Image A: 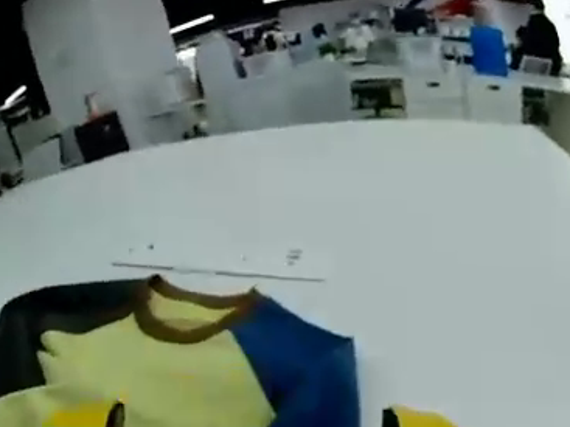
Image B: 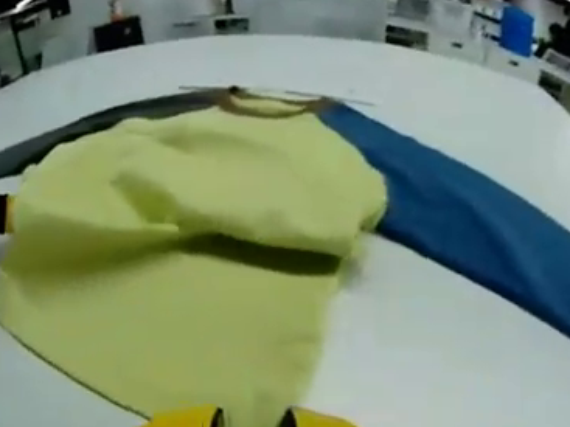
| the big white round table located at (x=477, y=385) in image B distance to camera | 0.116 m. |
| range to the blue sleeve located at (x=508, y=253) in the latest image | 0.176 m. |
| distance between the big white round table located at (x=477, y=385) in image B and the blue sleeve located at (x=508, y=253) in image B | 0.096 m. |
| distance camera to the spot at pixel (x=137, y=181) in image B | 0.195 m. |
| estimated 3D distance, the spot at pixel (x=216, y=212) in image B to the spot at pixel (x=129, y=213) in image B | 0.057 m. |
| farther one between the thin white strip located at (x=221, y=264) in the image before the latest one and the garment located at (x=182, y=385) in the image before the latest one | The thin white strip. |
